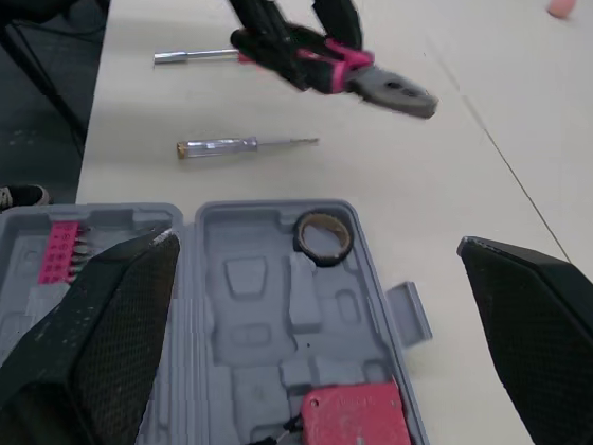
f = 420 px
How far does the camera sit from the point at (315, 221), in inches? 12.2
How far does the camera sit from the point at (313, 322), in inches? 10.2
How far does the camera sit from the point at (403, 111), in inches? 9.0
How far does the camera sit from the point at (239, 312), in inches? 10.5
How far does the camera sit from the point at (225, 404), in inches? 8.7
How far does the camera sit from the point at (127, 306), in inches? 2.7
